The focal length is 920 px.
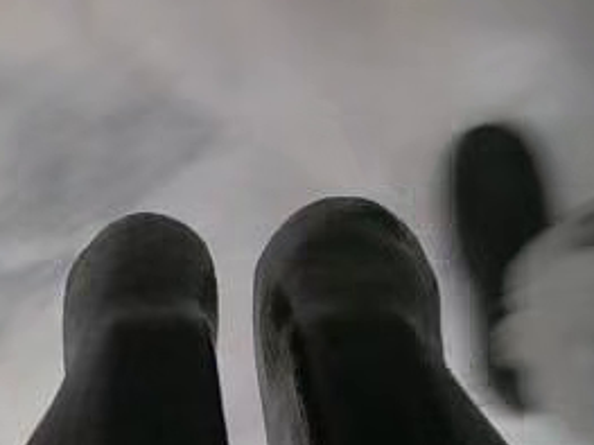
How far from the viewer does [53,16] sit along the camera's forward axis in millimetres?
599

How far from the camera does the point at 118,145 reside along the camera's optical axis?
0.61 metres

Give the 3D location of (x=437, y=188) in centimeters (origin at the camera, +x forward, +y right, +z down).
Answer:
(60.0, 8.6, -2.1)

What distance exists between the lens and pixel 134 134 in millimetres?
605

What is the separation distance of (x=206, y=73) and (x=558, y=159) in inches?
8.93

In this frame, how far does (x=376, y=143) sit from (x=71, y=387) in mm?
534

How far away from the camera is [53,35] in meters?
0.60

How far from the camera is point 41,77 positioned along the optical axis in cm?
60.4

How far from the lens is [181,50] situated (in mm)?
597

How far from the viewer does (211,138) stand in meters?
0.60

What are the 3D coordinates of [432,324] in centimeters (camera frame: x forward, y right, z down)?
(8.7, 1.2, 0.9)

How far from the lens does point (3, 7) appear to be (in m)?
0.60

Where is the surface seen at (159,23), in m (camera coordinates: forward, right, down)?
(0.596, -0.090, -0.130)

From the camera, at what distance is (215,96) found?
59.8 cm
